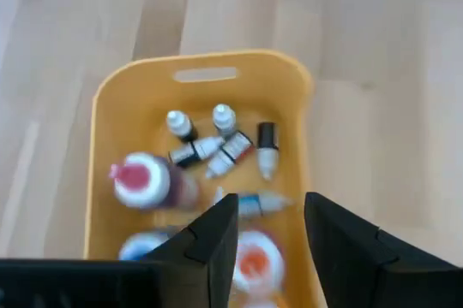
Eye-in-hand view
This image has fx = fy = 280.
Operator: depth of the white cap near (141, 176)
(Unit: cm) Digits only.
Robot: 13.7
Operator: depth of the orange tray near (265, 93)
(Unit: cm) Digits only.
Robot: 21.8
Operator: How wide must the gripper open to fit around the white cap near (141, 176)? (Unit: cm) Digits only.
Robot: 2.6
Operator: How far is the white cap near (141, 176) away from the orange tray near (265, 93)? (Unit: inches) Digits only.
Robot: 4.8
